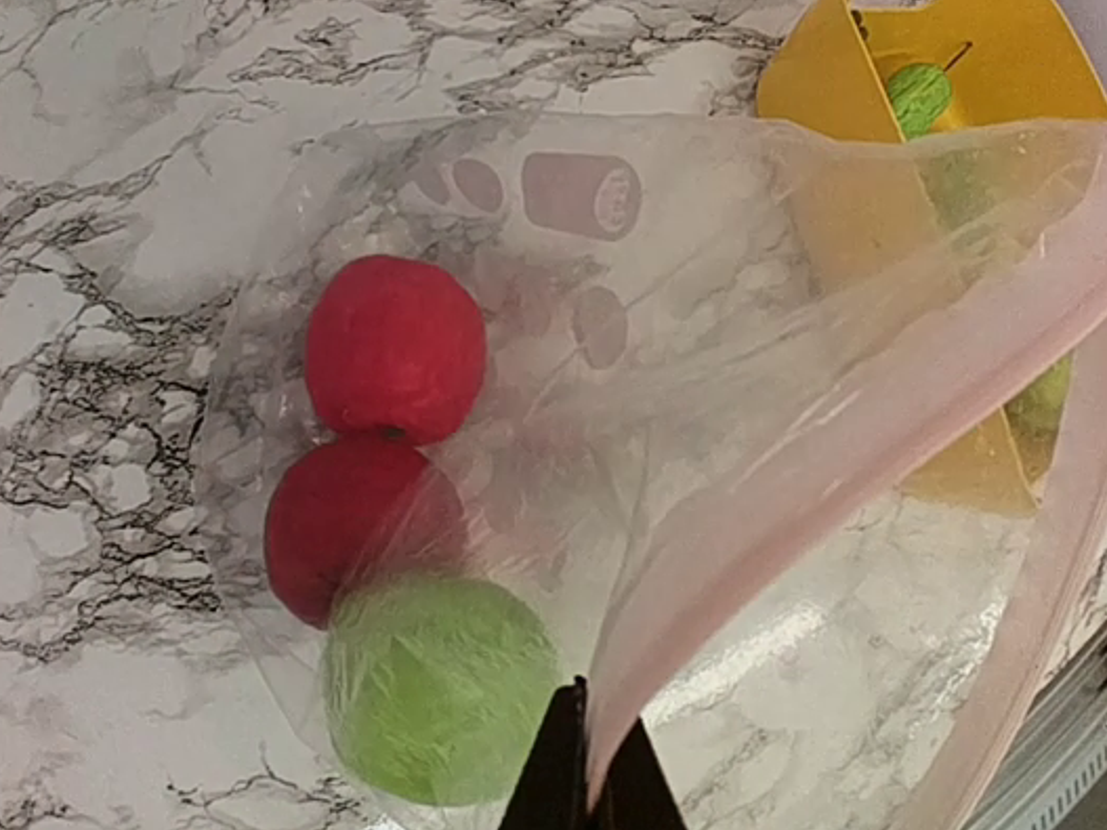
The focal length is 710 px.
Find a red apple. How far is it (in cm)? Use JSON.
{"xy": [393, 364], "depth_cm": 24.9}
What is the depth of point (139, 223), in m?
0.292
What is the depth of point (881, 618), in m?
0.359
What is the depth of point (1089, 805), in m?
0.398
